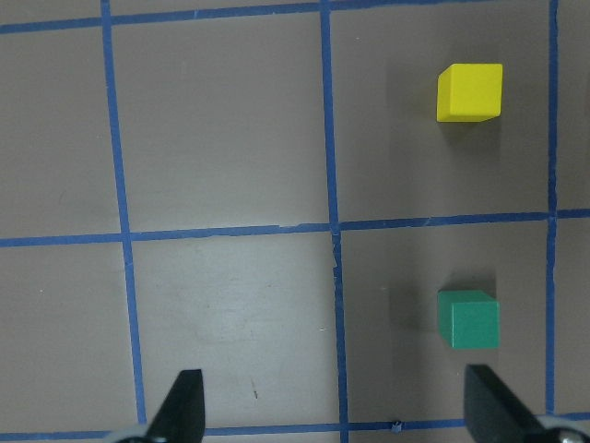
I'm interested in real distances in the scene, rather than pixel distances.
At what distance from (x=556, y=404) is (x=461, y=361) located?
12.4cm

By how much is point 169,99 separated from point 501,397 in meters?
0.445

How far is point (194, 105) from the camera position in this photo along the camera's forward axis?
0.473m

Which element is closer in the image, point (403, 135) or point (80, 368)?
point (403, 135)

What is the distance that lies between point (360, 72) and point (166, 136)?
0.740 ft

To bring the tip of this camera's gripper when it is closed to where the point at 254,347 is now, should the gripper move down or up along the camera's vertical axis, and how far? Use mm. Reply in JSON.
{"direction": "down", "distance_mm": 87}

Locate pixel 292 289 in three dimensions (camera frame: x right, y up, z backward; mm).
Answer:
(-5, -76, -491)

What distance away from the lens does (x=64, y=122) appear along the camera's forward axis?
47.8 centimetres

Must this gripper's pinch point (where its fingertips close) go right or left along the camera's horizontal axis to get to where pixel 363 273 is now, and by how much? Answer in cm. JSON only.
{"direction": "right", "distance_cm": 6.3}

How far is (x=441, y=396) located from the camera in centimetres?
49.8

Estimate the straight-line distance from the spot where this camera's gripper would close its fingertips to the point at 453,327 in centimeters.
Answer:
31.9

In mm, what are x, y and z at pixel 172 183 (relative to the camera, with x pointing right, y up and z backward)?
(-140, 45, -482)

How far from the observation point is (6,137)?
481 millimetres

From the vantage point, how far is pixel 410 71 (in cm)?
46.4

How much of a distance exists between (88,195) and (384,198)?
13.21 inches

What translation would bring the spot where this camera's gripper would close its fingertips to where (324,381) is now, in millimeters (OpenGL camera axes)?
(20, -128, -340)

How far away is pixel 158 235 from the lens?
1.601ft

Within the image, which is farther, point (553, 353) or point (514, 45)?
point (553, 353)

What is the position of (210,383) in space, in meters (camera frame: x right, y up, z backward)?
(-0.102, -0.189, -0.504)

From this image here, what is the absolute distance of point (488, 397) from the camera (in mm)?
126

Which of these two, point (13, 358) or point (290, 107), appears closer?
point (290, 107)

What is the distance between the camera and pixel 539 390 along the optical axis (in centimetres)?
49.5

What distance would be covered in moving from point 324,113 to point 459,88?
13.9 cm

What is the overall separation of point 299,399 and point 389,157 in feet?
0.979

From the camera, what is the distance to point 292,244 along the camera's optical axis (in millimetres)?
485
